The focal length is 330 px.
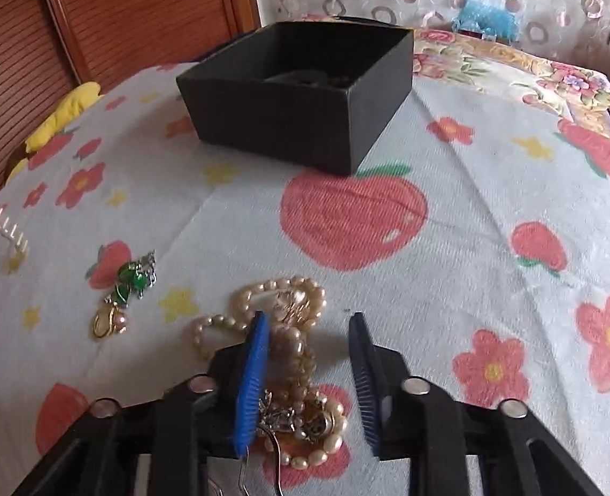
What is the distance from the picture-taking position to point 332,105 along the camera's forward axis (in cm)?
15.3

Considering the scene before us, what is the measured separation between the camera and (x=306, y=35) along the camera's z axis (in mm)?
244

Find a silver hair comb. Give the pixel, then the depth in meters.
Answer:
[278, 472], 0.100 meters

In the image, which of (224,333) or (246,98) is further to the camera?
(246,98)

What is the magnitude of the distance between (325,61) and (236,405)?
0.270 metres

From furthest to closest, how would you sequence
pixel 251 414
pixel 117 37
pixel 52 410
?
pixel 117 37 > pixel 52 410 > pixel 251 414

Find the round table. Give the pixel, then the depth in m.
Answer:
(551, 309), 0.121 m

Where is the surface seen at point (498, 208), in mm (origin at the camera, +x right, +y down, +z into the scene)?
(108, -21, 161)

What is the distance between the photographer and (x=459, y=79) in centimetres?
82.1

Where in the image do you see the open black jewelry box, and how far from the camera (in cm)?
[305,100], 15.9 cm

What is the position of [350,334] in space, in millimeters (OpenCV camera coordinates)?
(16, 31, 115)

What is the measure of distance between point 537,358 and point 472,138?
155 mm

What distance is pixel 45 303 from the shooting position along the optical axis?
163 mm

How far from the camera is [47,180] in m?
0.258

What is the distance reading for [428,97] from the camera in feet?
0.784

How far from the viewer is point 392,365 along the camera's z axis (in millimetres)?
88

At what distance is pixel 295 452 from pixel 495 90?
1027 mm

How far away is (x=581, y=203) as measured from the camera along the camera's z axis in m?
0.154

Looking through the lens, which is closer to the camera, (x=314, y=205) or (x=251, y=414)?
(x=251, y=414)

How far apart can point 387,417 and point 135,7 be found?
1168mm
